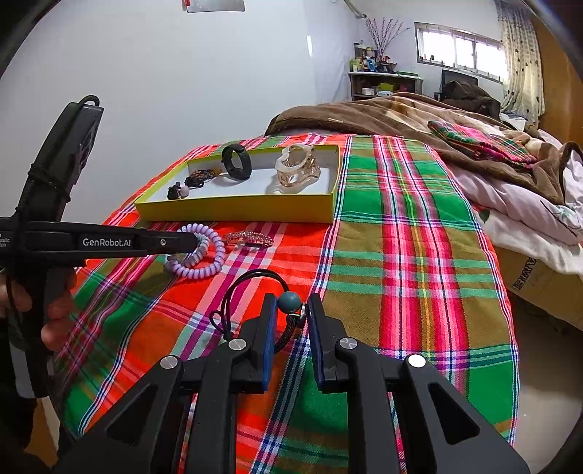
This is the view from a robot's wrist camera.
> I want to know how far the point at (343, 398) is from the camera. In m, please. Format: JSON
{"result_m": 0.102}
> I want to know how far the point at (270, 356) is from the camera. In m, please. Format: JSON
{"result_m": 0.074}
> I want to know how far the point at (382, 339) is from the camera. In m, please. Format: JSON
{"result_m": 0.126}
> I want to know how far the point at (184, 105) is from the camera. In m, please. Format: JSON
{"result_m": 0.835}
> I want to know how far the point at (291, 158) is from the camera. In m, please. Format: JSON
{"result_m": 0.284}
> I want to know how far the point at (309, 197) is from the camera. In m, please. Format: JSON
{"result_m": 0.202}
